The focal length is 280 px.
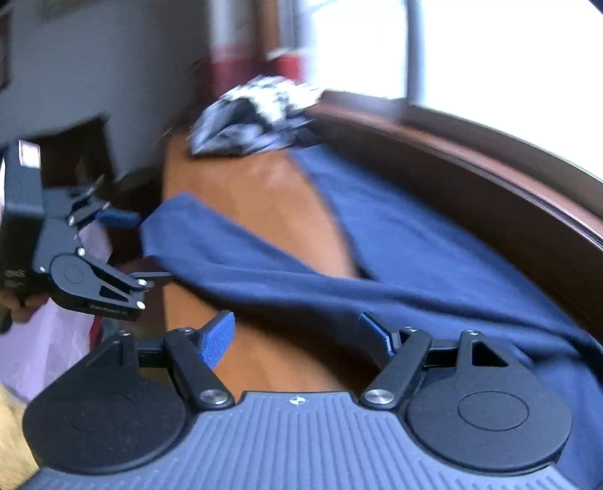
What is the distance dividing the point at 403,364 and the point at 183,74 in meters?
1.744

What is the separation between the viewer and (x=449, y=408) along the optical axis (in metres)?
0.049

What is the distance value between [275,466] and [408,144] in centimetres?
47.0

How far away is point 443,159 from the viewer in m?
0.352

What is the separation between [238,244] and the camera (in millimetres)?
315

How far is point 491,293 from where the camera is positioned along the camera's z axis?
217 millimetres

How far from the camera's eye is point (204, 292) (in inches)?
9.86

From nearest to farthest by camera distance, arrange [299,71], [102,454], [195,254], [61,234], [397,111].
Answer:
[102,454] → [61,234] → [195,254] → [397,111] → [299,71]

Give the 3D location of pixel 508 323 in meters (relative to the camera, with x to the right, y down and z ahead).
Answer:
(0.182, 0.060, 0.184)

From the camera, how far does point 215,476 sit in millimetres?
36

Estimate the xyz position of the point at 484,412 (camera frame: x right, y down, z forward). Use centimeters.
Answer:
(4.2, 3.5, 4.5)

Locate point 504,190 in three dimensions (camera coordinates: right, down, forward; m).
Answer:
(0.255, -0.076, 0.267)

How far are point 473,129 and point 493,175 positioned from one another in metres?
0.151

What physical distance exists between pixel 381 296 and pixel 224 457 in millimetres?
192

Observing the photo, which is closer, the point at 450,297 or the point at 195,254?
the point at 450,297

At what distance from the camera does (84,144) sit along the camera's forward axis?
1283 mm

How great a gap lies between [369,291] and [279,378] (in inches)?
3.77

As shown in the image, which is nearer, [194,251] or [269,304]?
[269,304]

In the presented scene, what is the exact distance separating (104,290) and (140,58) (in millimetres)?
1699

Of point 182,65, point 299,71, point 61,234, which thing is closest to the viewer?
point 61,234

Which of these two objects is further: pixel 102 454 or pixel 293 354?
pixel 293 354

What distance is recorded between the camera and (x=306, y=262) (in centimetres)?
28.6

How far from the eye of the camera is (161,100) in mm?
1351
